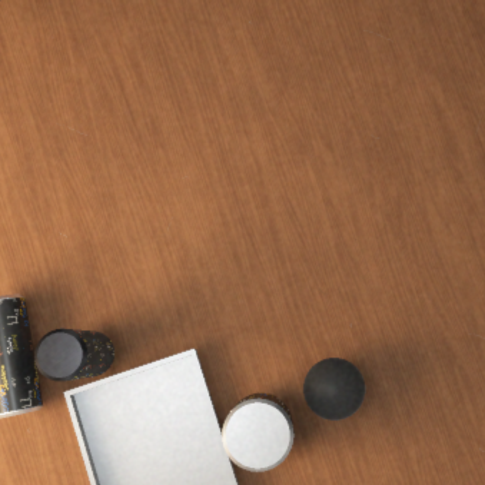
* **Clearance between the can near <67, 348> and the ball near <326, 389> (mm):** 223
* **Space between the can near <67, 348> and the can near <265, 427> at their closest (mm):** 151
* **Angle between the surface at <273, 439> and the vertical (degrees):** 90
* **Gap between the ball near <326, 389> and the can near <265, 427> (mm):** 22
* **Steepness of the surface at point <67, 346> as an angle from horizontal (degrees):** 0
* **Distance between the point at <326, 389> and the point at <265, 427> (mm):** 85
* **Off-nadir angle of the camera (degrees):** 8
